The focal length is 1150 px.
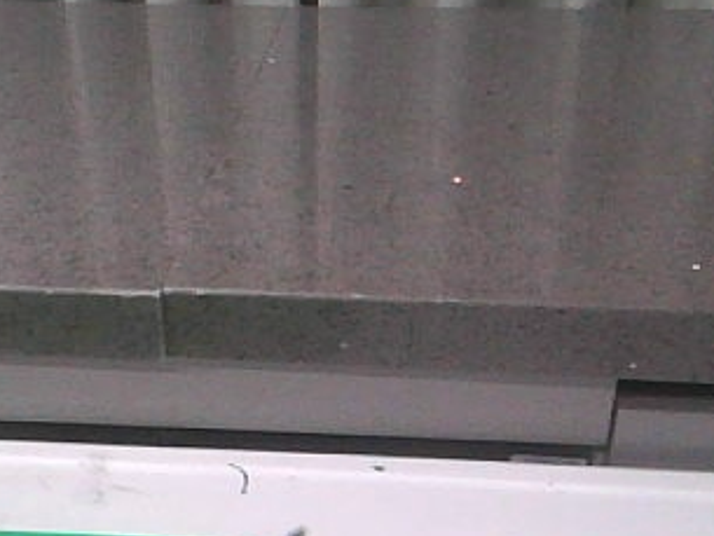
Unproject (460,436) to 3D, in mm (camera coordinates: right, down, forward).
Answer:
(54, 88, 604)

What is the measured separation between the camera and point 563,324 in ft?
1.813

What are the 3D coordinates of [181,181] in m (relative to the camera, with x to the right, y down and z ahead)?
(-0.105, -0.052, 0.689)

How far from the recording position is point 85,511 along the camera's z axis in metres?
0.548

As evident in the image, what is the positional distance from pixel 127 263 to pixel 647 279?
0.258 metres

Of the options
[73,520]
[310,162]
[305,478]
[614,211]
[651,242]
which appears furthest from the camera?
[310,162]

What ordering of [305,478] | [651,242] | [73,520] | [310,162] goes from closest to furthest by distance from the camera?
[73,520] < [305,478] < [651,242] < [310,162]

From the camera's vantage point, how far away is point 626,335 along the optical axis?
0.553 m

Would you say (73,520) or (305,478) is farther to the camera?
(305,478)

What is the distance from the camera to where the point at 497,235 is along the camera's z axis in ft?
2.051

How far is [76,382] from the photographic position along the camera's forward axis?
1.946 ft

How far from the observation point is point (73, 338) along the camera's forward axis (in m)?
0.567

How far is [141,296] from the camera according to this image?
55.6cm

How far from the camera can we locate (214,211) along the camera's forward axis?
64.8 centimetres

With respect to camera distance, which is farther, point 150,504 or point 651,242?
point 651,242

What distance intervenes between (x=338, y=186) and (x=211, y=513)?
0.226m

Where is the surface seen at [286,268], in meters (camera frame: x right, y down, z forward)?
(-0.035, 0.000, 0.582)

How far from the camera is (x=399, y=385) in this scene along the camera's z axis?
58.9 cm

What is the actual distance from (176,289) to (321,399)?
0.098m

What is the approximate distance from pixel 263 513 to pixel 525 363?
0.146 m

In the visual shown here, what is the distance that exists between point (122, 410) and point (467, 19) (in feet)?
1.898

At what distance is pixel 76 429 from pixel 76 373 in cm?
3.8

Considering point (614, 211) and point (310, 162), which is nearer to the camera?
point (614, 211)
